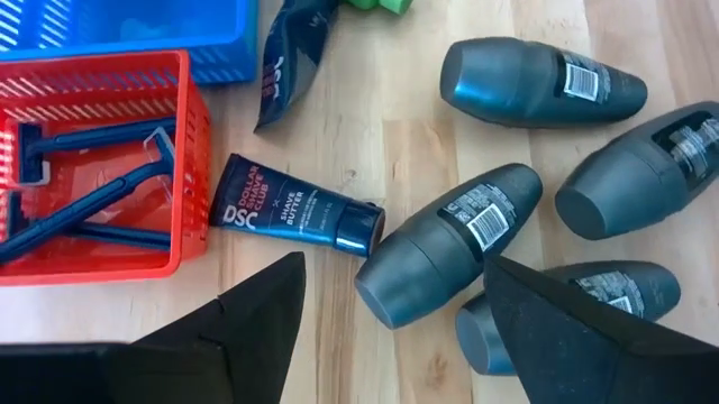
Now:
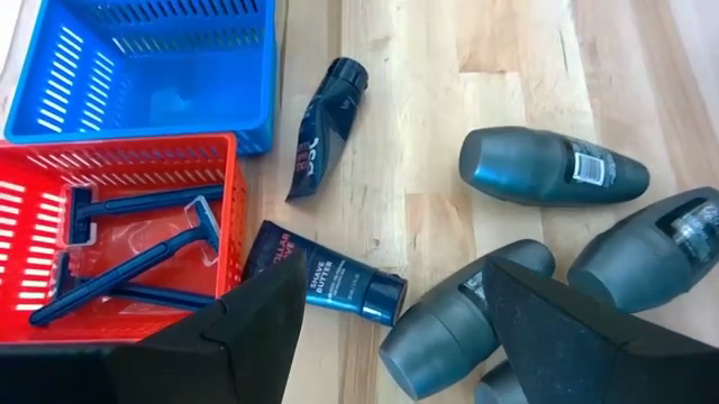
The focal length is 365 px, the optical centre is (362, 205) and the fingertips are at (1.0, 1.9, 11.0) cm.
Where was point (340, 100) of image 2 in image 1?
[309, 16]
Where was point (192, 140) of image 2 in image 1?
[141, 59]
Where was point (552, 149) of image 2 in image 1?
[541, 62]
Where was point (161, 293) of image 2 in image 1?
[120, 232]
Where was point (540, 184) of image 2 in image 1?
[527, 101]
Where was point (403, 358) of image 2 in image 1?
[379, 287]
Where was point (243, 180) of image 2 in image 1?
[205, 108]
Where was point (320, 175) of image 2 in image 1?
[287, 99]
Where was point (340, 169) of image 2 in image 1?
[312, 96]
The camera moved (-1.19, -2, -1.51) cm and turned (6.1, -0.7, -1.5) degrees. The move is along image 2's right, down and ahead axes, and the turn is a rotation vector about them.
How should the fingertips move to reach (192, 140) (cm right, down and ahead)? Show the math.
Match in image 1: (141, 59)
Lens distortion: small
With the camera's turn undone = (141, 59) rotated by (-6.1, 0.7, 1.5) degrees = (158, 98)
Disparity in y = 98 - 140 = -42 px
Pixels from centre = 98 - 205 = -107 px
Depth = (focal length * move down - pixels from centre * move ahead) / disparity = (365 * (-2) - (-107) * (-1.51)) / (-42) = (-730 - 161.57) / (-42) = -891.57 / (-42) = 21.2 cm
Right of the camera = (x - centre x) * depth / focal length = (192 - 362) * 21.2 / 365 = -9.9 cm
Down from the camera = (y - centre y) * depth / focal length = (140 - 205) * 21.2 / 365 = -3.8 cm
Offset = (right, down, depth) - fingertips = (-9.9, -3.8, 21.2) - (1.0, 1.9, 11.0) = (-10.9, -5.7, 10.2) cm
Between the fingers? no
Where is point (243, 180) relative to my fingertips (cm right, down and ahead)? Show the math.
Match in image 1: (205, 108)
Lens distortion: small
With the camera's turn undone = (205, 108) rotated by (-6.1, 0.7, 1.5) degrees = (216, 145)
Disparity in y = 145 - 180 = -35 px
Pixels from centre = 145 - 205 = -60 px
Depth = (focal length * move down - pixels from centre * move ahead) / disparity = (365 * (-2) - (-60) * (-1.51)) / (-35) = (-730 - 90.6) / (-35) = -820.6 / (-35) = 23.4 cm
Right of the camera = (x - centre x) * depth / focal length = (243 - 362) * 23.4 / 365 = -7.6 cm
Down from the camera = (y - centre y) * depth / focal length = (180 - 205) * 23.4 / 365 = -1.6 cm
Offset = (right, down, depth) - fingertips = (-7.6, -1.6, 23.4) - (1.0, 1.9, 11.0) = (-8.6, -3.5, 12.4) cm
Between the fingers? no
